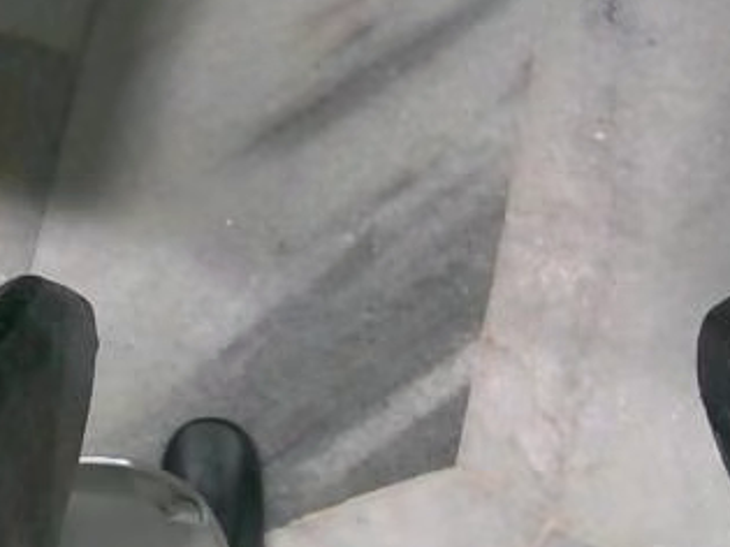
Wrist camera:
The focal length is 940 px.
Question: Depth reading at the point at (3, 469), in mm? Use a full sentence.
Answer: In camera coordinates, the point at (3, 469) has a depth of 74 mm.

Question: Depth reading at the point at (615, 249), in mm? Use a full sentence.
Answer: In camera coordinates, the point at (615, 249) has a depth of 665 mm.

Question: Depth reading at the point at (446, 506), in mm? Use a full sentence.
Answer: In camera coordinates, the point at (446, 506) has a depth of 646 mm.

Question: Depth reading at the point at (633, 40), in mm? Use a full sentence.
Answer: In camera coordinates, the point at (633, 40) has a depth of 677 mm.

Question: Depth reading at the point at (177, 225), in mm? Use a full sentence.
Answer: In camera coordinates, the point at (177, 225) has a depth of 653 mm.

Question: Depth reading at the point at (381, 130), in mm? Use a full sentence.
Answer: In camera coordinates, the point at (381, 130) has a depth of 664 mm.

